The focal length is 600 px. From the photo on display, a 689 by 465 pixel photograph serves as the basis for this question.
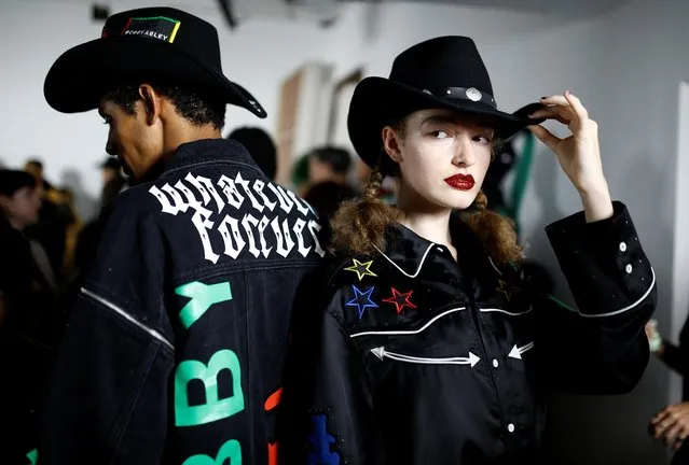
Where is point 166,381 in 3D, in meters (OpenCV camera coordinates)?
(-0.31, 0.26, 1.04)

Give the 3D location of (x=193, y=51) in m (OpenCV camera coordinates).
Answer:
(-0.32, -0.38, 1.25)

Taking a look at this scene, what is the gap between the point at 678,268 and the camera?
1.88 m

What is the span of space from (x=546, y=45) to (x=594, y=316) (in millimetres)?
1706

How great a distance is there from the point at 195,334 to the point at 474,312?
561 millimetres

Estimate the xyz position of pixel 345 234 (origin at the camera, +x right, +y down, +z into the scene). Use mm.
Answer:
(2, 3, 1279)

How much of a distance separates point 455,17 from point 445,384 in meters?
2.57

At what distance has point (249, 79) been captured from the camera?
19.4 feet

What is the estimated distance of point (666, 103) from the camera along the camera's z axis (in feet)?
6.31

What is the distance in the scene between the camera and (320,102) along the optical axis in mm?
5559

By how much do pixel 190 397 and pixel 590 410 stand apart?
67.9 inches

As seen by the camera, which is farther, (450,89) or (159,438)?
(450,89)

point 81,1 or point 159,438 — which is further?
point 81,1

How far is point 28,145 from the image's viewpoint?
5504 millimetres

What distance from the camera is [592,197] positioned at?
120cm

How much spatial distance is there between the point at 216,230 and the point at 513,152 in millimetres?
1934

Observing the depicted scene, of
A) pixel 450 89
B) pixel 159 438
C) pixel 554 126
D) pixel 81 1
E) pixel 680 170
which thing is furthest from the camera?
pixel 81 1

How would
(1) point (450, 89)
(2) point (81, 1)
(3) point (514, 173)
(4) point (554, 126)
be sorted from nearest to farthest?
(1) point (450, 89), (4) point (554, 126), (3) point (514, 173), (2) point (81, 1)

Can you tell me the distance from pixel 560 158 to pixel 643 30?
1082 millimetres

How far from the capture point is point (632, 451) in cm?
201

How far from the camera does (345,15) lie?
571 centimetres

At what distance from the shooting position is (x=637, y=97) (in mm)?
2049

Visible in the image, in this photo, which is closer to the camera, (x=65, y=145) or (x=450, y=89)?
(x=450, y=89)
